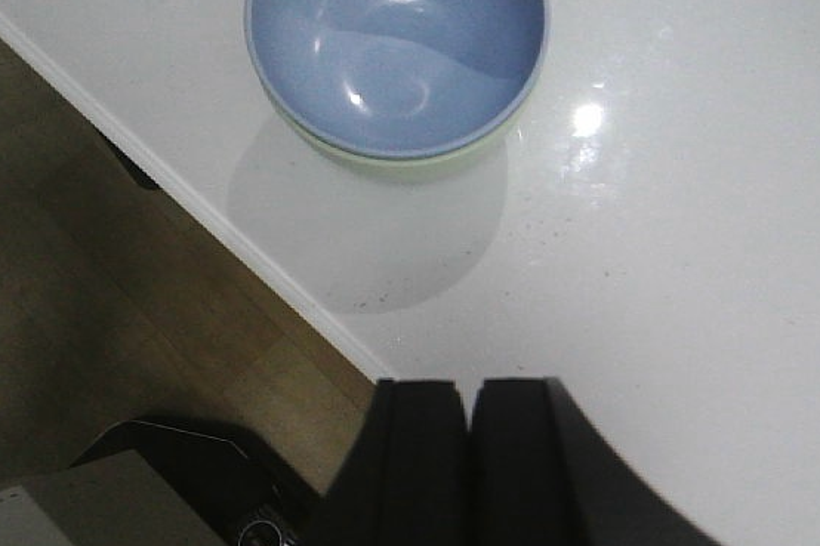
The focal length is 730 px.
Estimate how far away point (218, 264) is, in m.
1.197
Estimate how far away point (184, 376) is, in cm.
112.5
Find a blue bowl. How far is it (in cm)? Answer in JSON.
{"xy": [395, 11], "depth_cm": 39.3}
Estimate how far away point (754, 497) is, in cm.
33.0
